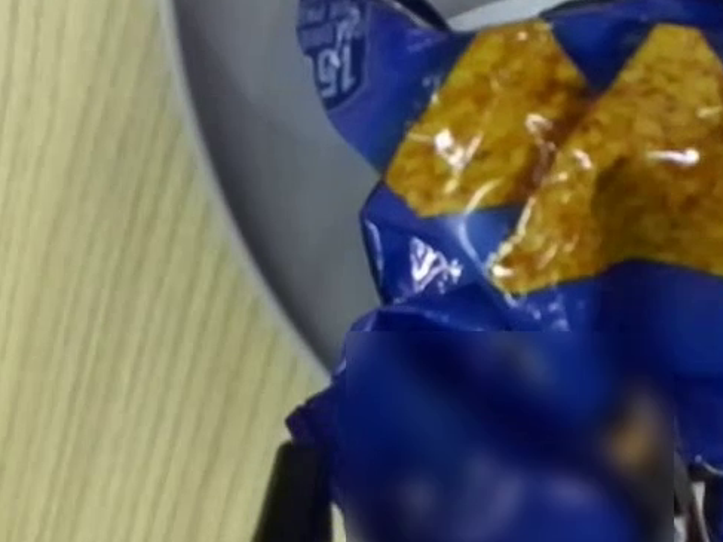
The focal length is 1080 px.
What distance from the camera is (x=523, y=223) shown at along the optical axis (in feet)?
0.486

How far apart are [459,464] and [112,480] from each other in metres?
0.102

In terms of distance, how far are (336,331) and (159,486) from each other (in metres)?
0.057

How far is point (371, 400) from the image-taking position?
0.171 metres

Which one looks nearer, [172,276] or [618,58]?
[618,58]

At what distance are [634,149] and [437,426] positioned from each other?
0.050 m

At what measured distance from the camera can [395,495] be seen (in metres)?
0.166

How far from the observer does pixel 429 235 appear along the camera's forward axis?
155 mm

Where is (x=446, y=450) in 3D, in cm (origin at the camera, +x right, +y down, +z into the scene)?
(1.3, 2.7, 16.2)

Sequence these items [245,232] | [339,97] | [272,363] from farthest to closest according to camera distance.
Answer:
[272,363]
[245,232]
[339,97]

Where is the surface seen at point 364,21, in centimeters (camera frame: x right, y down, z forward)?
(0.1, -3.8, 17.0)

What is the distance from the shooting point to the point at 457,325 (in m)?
0.161

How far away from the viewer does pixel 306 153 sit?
0.212 meters

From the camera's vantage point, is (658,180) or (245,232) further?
(245,232)

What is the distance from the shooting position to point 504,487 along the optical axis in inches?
6.22

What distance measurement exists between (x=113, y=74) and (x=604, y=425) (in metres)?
0.122

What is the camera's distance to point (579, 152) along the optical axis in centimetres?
14.8

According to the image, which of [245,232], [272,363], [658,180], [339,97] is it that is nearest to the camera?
[658,180]

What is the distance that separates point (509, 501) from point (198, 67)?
0.320 ft

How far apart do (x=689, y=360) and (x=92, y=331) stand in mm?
124

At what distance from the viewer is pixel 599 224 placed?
0.148m

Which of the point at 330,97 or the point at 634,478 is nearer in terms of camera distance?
the point at 634,478

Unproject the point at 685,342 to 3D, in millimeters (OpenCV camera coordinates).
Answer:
(50, 11, 165)
